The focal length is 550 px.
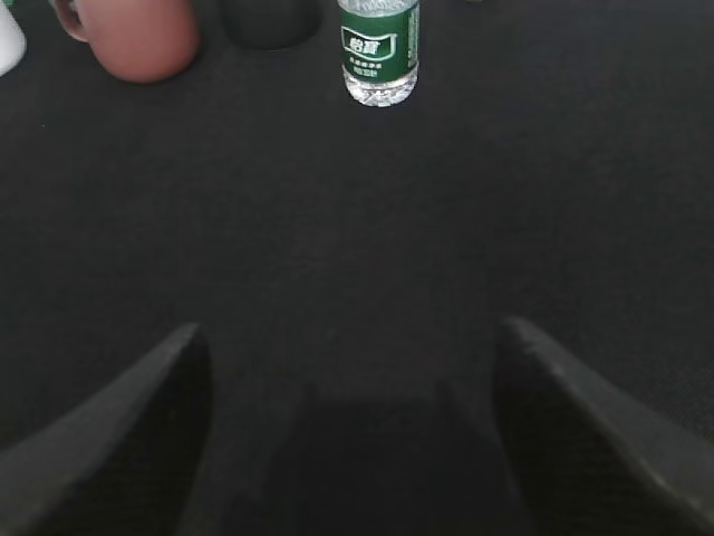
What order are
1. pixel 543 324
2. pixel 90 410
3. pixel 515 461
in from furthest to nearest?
pixel 543 324 → pixel 515 461 → pixel 90 410

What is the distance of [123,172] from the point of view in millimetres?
355

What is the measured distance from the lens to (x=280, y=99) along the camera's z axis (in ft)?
1.273

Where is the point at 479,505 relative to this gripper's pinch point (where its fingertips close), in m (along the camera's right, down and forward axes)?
(0.050, 0.079, 0.104)

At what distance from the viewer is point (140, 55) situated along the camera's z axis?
0.394 metres

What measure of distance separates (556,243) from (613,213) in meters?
0.040

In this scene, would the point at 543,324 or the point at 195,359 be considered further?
the point at 543,324

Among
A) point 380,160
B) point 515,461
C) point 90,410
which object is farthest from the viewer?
point 380,160

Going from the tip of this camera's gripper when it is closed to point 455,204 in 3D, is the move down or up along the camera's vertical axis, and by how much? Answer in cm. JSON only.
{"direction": "up", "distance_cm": 5.0}

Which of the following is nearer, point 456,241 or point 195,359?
point 195,359

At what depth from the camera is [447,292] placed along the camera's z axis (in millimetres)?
285

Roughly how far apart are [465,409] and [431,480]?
0.115ft

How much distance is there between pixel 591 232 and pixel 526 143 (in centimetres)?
7.6

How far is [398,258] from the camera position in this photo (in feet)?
0.985

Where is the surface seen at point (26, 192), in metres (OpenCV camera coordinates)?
(-0.213, -0.035, 0.352)

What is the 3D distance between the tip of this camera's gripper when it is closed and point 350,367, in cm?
14.7

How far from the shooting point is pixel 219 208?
0.331 meters

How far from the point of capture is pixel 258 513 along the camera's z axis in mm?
229

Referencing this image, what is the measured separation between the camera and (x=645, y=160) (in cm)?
33.0

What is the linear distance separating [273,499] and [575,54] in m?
0.352

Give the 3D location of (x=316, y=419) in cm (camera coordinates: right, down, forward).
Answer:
(-2.0, 7.8, 25.1)

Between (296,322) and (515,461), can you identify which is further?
(296,322)

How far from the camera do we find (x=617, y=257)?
0.290 m

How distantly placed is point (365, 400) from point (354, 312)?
4.7 cm

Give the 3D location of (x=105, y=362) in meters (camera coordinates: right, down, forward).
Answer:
(-0.127, 0.057, 0.275)

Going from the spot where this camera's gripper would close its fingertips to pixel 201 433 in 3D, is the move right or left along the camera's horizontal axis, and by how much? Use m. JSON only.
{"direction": "left", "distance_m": 0.031}

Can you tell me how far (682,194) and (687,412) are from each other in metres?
0.130
